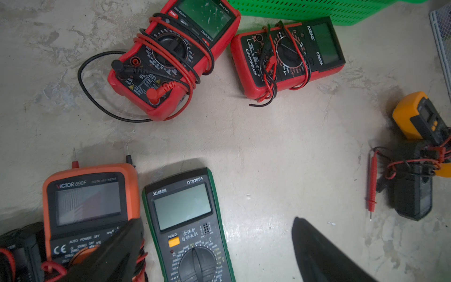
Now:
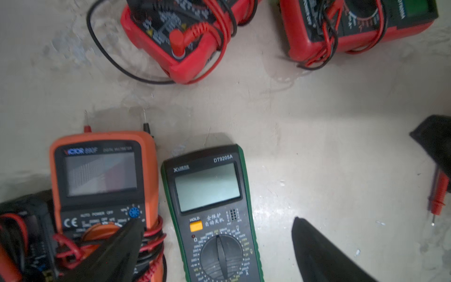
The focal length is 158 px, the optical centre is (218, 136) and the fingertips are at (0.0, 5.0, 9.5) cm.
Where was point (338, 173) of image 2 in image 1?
[293, 184]
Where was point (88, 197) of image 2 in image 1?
[77, 225]
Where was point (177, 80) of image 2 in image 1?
[154, 120]
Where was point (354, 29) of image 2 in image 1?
[288, 75]
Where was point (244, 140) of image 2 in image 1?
[214, 163]
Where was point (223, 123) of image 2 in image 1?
[195, 150]
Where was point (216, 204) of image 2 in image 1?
[191, 220]
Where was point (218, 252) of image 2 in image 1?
[194, 263]
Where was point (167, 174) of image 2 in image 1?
[147, 197]
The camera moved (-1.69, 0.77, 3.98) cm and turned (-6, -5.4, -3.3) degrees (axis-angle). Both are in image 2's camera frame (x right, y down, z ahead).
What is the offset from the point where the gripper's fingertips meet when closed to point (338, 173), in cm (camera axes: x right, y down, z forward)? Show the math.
Match in image 1: (293, 184)
Lens distortion: small
With the camera's turn undone = (293, 184) rotated by (6, 5.4, 3.3) degrees = (307, 173)
Disparity in x = 307 - 338 = -31 px
Pixels from centre = 307 - 218 = 89 px
Depth = (focal length * move right - pixels from centre * move ahead) / disparity = (158 * (-1.69) - 89 * 3.98) / (-31) = (-267.02 - 354.22) / (-31) = -621.24 / (-31) = 20.0 cm
Right of the camera ~ 15.3 cm
Down from the camera ~ 4.3 cm
From the fingertips = (right, down, depth) - fingertips = (15.3, 4.3, 20.0) - (0.0, 5.0, 9.5) = (15.3, -0.7, 10.5) cm
Between the fingers? no
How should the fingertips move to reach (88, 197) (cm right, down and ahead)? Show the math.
Match in image 1: (77, 225)
Lens distortion: small, but non-square pixels can throw off triangulation
Depth ~ 12.9 cm
Right of the camera ~ -10.6 cm
Down from the camera ~ 4.7 cm
From the fingertips = (right, down, depth) - fingertips = (-10.6, 4.7, 12.9) - (0.0, 5.0, 9.5) = (-10.6, -0.3, 3.4) cm
Between the fingers? no
